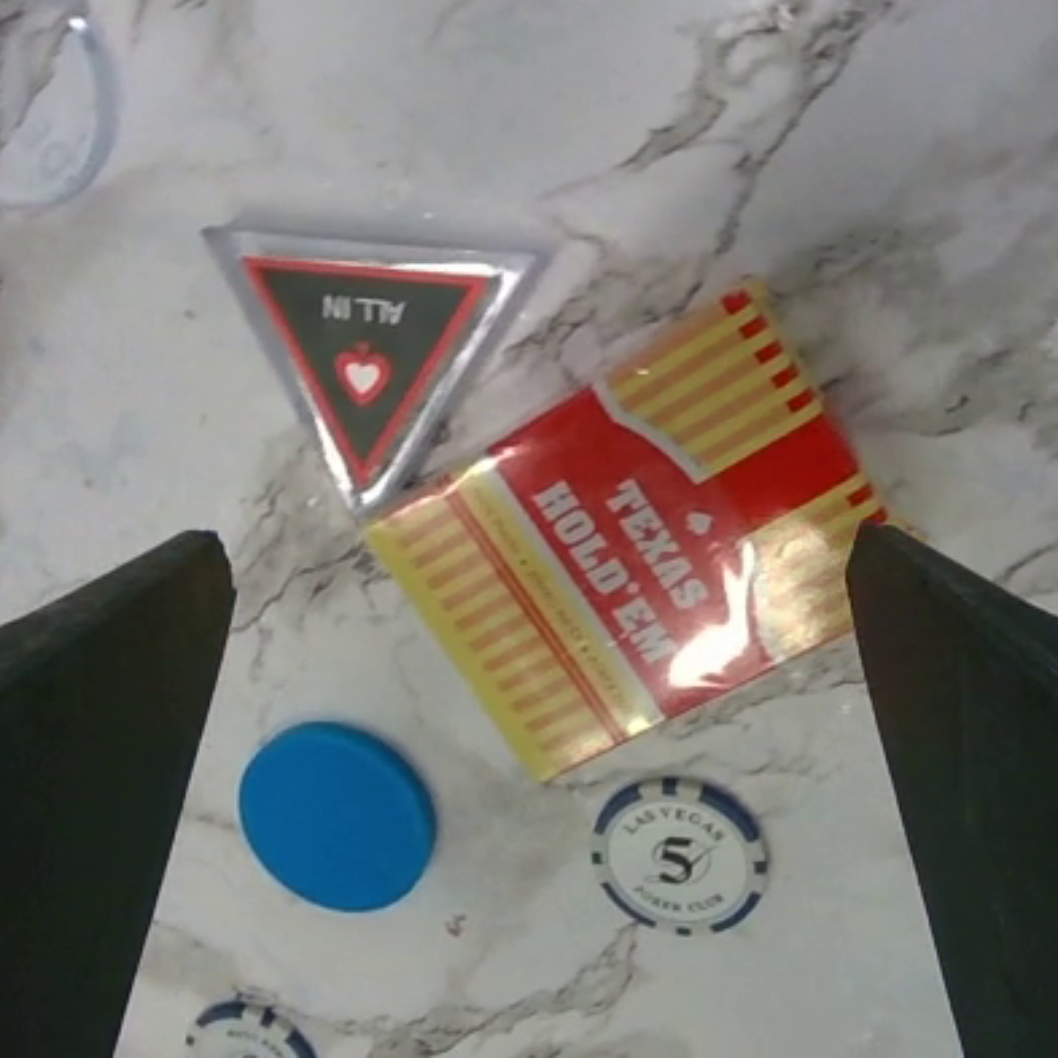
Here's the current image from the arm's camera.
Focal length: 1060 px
Operator: Could you tell me whether the blue disc at [337, 817] would fit into a gap 20 millimetres wide? Return a boolean.
Robot: false
Operator: depth of the blue disc at [337, 817]
No need to be exact. Don't use digits.
Robot: two hundred fifty-five millimetres
